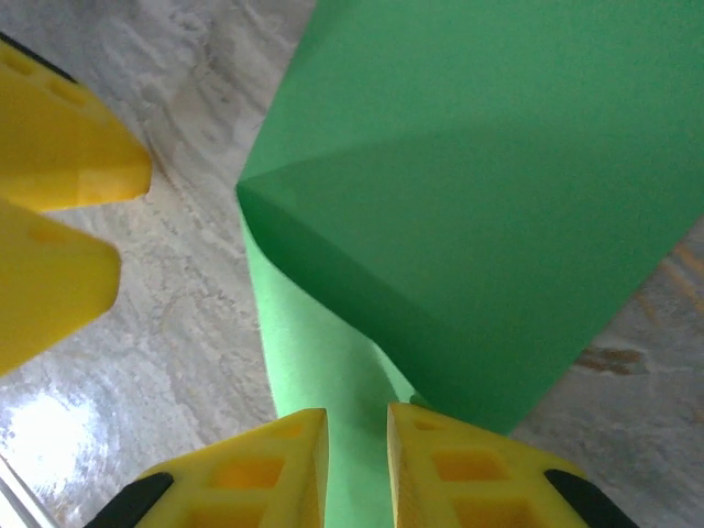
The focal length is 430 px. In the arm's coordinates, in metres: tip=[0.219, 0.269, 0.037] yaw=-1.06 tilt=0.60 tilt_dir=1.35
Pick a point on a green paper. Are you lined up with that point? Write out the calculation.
Green paper: at (473, 173)
Spot straight below the gripper: (385, 402)
Error right in the image: about 0.021 m
Error up in the image: about 0.056 m
Image right, in the arm's axes = (cos(yaw), sin(yaw)) = (cos(-1.06), sin(-1.06)) = (0.489, -0.872)
Image up, in the arm's axes = (-sin(yaw), cos(yaw)) = (0.872, 0.489)
Move = error right * image right + error up * image up = 0.021 * (0.489, -0.872) + 0.056 * (0.872, 0.489) = (0.059, 0.009) m
New position = tip + move = (0.219, 0.269) + (0.059, 0.009) = (0.278, 0.278) m
Distance to move = sqrt(0.059^2 + 0.009^2) = 0.060 m
Lined up (within 0.02 m)? 0.060 >= 0.02, so no
